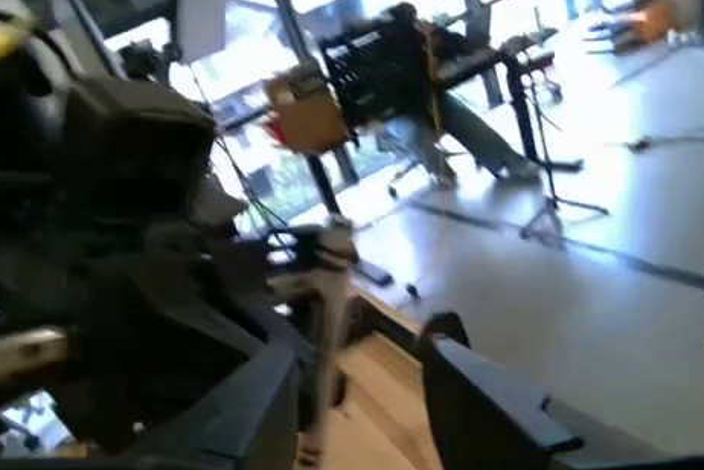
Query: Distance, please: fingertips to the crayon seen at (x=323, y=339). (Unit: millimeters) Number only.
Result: 32
